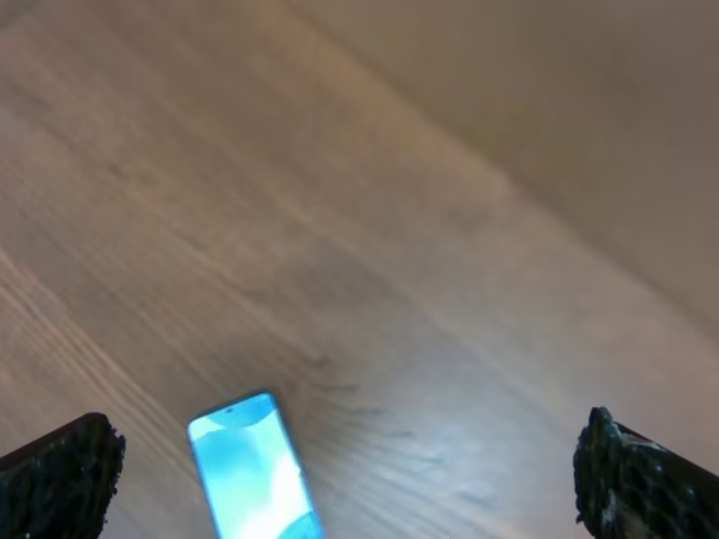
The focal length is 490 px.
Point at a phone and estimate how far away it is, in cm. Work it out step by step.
Pixel: (249, 464)
Edges: (206, 493), (298, 462)
Span in the image = √((298 - 206)² + (493 - 462)²) = 97 px
Physical span ≈ 7.5 cm
Distance from the camera = focal length × physical span / span in the image = 490 × 7.5 / 97 = 37.9 cm
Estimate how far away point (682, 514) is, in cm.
6.9
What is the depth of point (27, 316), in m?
0.419
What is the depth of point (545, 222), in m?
0.473
